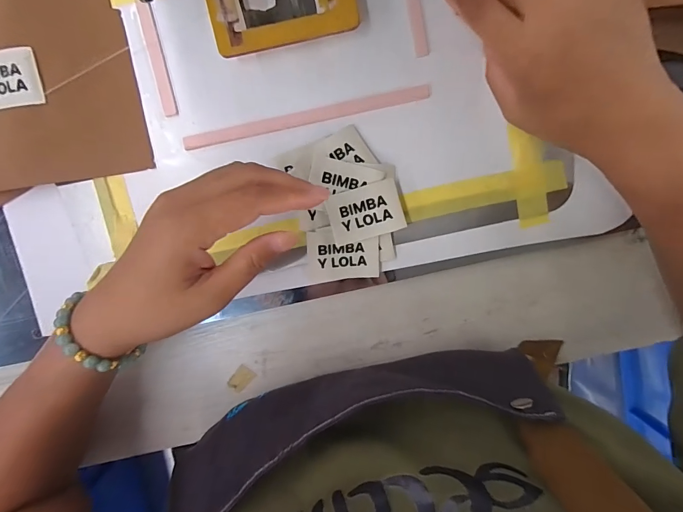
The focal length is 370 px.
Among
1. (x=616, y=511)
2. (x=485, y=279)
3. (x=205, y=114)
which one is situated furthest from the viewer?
(x=485, y=279)

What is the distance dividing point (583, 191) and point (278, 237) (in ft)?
0.835

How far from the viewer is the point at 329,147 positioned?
28.5 centimetres

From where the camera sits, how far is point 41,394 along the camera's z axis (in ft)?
0.746

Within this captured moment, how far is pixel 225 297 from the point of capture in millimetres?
215

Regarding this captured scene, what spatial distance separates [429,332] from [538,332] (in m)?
0.100

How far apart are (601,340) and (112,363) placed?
1.285ft

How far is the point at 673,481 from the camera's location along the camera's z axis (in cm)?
17.8

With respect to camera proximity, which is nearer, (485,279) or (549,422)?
(549,422)

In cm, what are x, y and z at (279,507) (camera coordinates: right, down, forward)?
(-3.4, 14.0, 20.4)

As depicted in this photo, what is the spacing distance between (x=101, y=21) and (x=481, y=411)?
0.417 m

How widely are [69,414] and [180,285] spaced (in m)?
0.147

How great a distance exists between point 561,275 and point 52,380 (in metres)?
0.391

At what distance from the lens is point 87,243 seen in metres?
0.312

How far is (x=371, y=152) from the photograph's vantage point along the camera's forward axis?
29.4cm

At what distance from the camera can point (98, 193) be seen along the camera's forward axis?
0.974 feet

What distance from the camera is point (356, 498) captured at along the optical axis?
7.83 inches

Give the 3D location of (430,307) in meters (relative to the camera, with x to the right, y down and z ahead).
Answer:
(0.080, 0.046, 0.331)

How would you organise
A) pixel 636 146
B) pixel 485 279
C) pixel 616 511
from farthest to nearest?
1. pixel 485 279
2. pixel 636 146
3. pixel 616 511

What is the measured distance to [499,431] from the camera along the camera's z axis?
0.211m

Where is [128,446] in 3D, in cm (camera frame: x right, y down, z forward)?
(-20.3, 18.2, 35.0)

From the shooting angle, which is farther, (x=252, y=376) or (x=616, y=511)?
(x=252, y=376)

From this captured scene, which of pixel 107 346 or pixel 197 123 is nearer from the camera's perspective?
pixel 107 346
